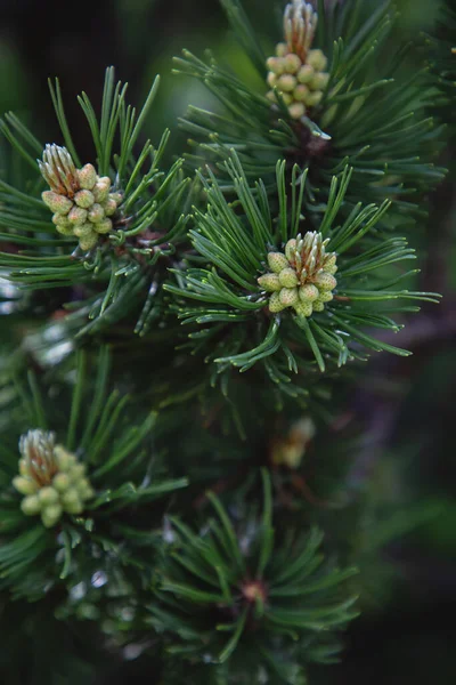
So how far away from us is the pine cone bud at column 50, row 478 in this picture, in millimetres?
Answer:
The depth is 370 mm.
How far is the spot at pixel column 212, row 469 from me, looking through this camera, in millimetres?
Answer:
Close to 427 mm.
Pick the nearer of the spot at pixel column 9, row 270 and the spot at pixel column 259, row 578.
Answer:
The closer one is the spot at pixel column 9, row 270.
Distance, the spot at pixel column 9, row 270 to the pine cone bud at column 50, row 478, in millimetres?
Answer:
approx 80 mm
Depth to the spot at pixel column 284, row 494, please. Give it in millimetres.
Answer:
Approximately 426 mm.
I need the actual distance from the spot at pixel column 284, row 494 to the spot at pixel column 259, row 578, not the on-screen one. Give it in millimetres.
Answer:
I get 49 mm.
